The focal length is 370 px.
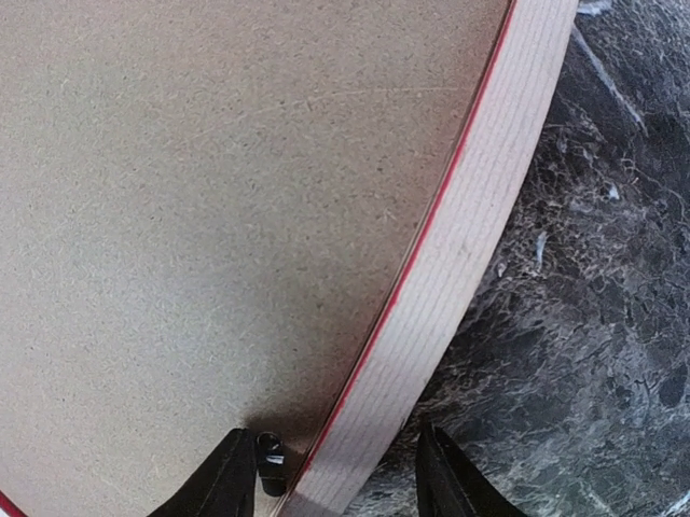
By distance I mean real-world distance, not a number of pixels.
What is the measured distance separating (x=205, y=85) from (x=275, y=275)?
5.6 centimetres

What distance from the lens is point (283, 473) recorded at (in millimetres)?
96

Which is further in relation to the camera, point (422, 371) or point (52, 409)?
point (52, 409)

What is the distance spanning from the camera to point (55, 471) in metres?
0.106

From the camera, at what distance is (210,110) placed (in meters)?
0.090

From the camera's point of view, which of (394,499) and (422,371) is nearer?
(422,371)

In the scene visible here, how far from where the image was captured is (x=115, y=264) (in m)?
0.095

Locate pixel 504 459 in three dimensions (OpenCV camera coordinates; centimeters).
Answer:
(5.5, 6.5, 9.9)

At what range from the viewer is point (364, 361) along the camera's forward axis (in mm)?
84

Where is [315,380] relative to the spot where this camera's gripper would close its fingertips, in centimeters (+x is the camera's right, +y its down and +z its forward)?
(-0.6, -1.9, 0.2)

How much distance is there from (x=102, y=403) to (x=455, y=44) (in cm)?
15.4

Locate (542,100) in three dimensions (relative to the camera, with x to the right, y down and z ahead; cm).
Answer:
(4.9, -3.7, 7.2)

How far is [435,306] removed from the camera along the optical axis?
8.0cm

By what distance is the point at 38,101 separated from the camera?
0.298ft

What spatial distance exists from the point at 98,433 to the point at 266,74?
129mm

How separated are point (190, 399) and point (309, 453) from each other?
3.8 centimetres

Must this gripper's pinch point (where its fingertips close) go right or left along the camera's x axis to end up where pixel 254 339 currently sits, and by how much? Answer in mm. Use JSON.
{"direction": "left", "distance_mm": 22}

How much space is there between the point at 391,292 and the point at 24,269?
0.401 feet

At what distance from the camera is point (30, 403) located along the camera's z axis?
0.339 feet

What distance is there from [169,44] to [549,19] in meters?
0.104

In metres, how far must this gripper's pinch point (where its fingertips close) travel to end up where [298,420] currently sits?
0.013

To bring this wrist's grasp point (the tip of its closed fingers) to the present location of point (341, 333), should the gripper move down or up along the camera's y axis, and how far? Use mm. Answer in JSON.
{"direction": "up", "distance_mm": 33}

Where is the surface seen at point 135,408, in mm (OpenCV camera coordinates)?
(-64, 47, 99)

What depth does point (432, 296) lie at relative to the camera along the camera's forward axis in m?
0.080
